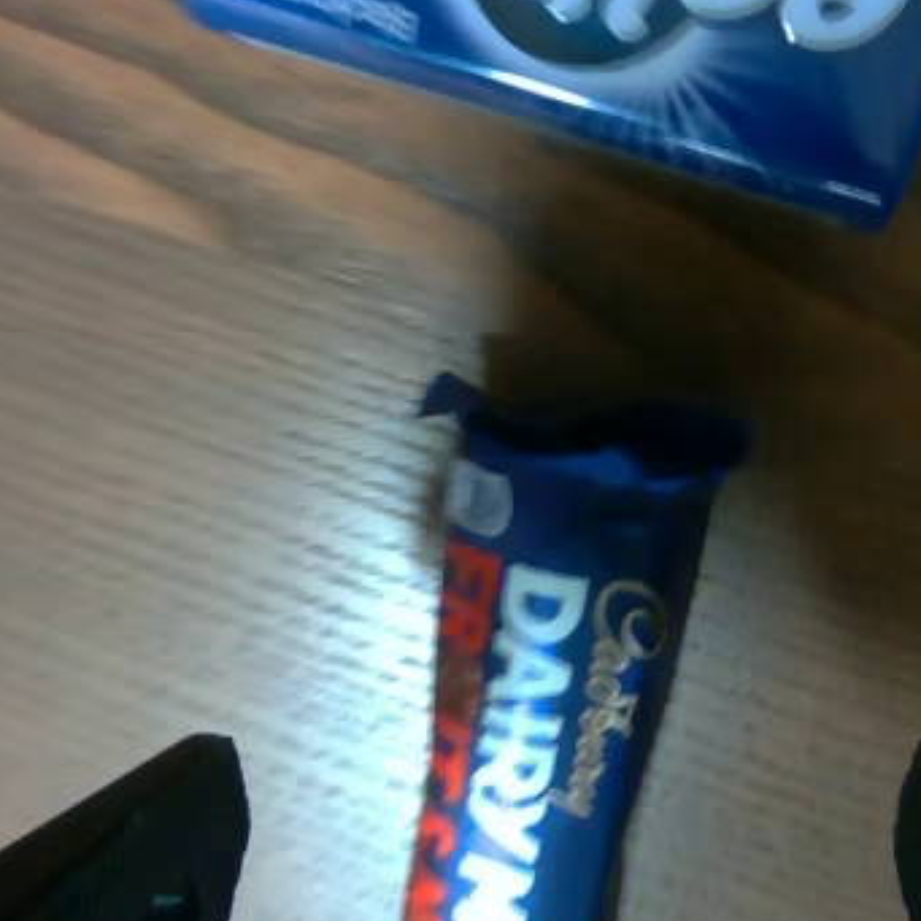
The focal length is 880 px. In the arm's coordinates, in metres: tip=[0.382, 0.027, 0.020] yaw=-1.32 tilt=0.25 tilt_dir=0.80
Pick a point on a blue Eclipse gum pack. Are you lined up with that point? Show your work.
Blue Eclipse gum pack: at (762, 85)
Spot straight below the gripper: (570, 724)
Gap right in the picture ≈ 0.018 m
Gap up in the picture ≈ 0.072 m
Picture right, in the arm's axes = (cos(yaw), sin(yaw)) = (cos(-1.32), sin(-1.32)) = (0.248, -0.969)
Picture up, in the arm's axes = (-sin(yaw), cos(yaw)) = (0.969, 0.248)
Move = gap right * picture right + gap up * picture up = 0.018 * (0.248, -0.969) + 0.072 * (0.969, 0.248) = (0.074, 0.000) m
Goal = tip + move = (0.382, 0.027) + (0.074, 0.000) = (0.456, 0.027) m
Distance to move = sqrt(0.074^2 + 0.000^2) = 0.074 m
Lined up (within 0.02 m)? 0.074 >= 0.02, so no
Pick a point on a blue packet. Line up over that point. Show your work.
Blue packet: at (576, 495)
Spot straight below the gripper: (570, 724)
Gap right in the picture ≈ 0.000 m
Gap up in the picture ≈ 0.029 m
Picture right, in the arm's axes = (cos(yaw), sin(yaw)) = (cos(-1.32), sin(-1.32)) = (0.248, -0.969)
Picture up, in the arm's axes = (-sin(yaw), cos(yaw)) = (0.969, 0.248)
Move = gap right * picture right + gap up * picture up = 0.000 * (0.248, -0.969) + 0.029 * (0.969, 0.248) = (0.028, 0.007) m
Goal = tip + move = (0.382, 0.027) + (0.028, 0.007) = (0.410, 0.034) m
Distance to move = sqrt(0.028^2 + 0.007^2) = 0.029 m
Lined up before the move (within 0.02 m)? 0.029 >= 0.02, so no
